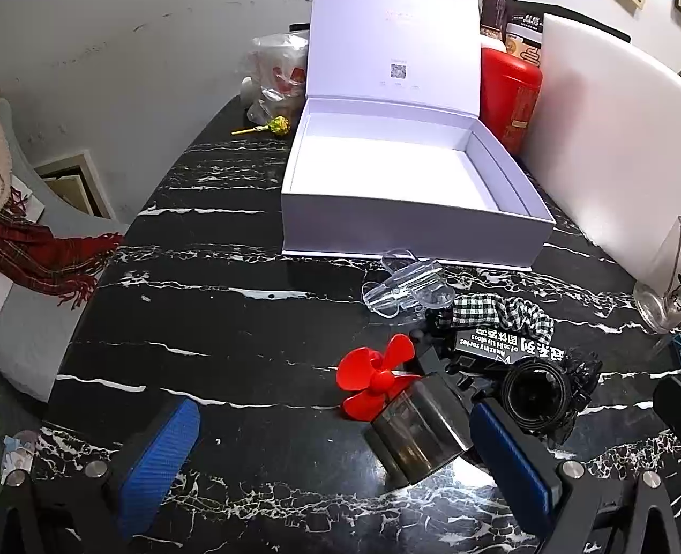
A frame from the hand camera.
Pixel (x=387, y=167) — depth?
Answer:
It's 362 millimetres away.
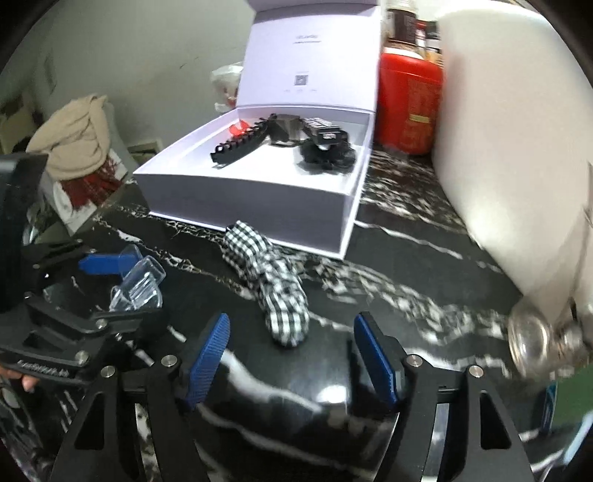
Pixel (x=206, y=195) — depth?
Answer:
It's 177 millimetres away.
